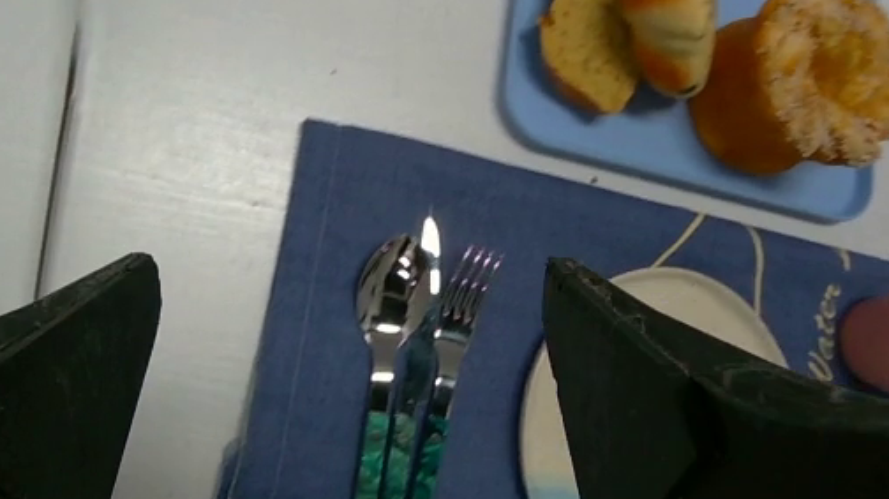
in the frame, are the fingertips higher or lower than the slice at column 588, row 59 The fingertips are lower in the frame.
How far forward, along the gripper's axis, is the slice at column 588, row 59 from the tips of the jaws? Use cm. Projected onto the approach axis, the distance from the fingertips to the slice at column 588, row 59 comes to 25.7 cm.
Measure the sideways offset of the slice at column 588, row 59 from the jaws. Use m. In the left-right direction, the slice at column 588, row 59 is displaced from the claw by 0.137 m right.
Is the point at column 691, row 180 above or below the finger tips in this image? The point at column 691, row 180 appears above the finger tips in the image.
